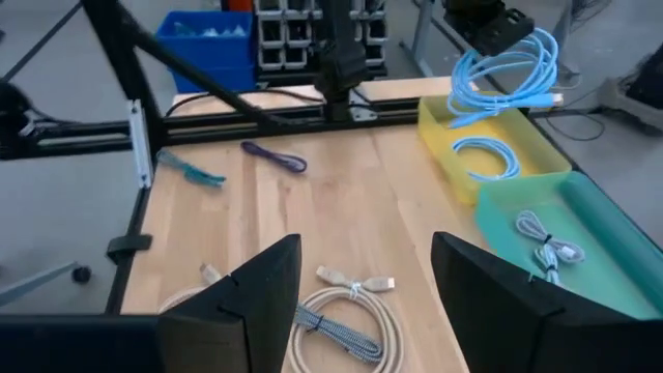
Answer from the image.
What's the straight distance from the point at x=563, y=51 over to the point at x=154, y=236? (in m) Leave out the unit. 3.52
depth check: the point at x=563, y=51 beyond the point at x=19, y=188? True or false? True
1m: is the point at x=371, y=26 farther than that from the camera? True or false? True
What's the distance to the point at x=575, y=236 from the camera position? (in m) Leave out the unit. 0.54
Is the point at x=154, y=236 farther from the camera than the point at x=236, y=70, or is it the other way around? point at x=236, y=70
